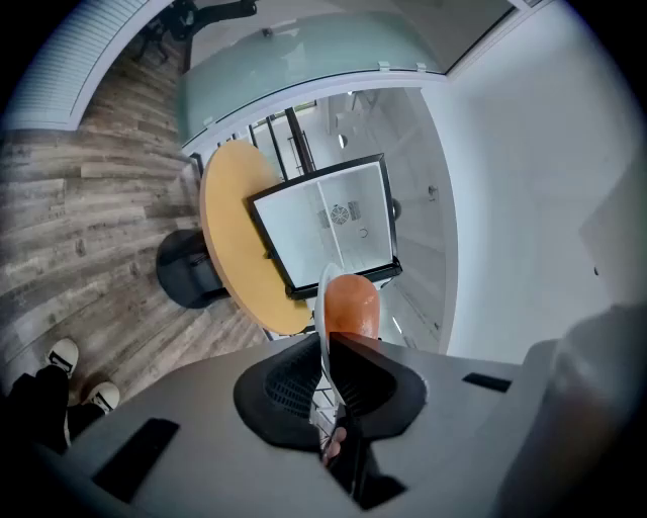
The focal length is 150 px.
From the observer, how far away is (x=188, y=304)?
0.747 m

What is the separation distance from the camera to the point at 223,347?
899 mm

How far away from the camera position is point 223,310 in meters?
1.027

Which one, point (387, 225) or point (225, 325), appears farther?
point (225, 325)

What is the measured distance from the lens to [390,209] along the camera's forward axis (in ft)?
1.619

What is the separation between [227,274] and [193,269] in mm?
835

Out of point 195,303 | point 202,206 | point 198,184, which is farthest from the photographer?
point 198,184

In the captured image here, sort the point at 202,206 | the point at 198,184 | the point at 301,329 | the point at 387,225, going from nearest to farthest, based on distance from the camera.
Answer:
1. the point at 202,206
2. the point at 387,225
3. the point at 301,329
4. the point at 198,184

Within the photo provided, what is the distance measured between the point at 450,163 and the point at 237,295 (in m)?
1.793

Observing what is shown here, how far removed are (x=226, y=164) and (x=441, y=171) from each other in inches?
67.52

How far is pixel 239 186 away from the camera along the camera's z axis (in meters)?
0.454

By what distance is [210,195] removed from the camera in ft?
1.060

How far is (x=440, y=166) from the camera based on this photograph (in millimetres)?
1130

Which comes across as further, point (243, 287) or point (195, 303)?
point (195, 303)

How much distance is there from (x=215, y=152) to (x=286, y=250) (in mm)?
425

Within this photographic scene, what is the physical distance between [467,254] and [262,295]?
6.287 feet

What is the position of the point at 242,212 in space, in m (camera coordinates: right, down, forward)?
(-0.269, -0.148, 0.450)

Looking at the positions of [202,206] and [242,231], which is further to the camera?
[242,231]

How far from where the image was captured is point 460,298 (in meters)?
1.483

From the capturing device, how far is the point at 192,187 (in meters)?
0.905

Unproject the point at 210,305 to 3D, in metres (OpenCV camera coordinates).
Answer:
(-0.819, 0.334, 0.922)

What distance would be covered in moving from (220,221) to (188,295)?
0.796 metres

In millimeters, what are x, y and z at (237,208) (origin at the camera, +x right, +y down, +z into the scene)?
(-274, -155, 426)
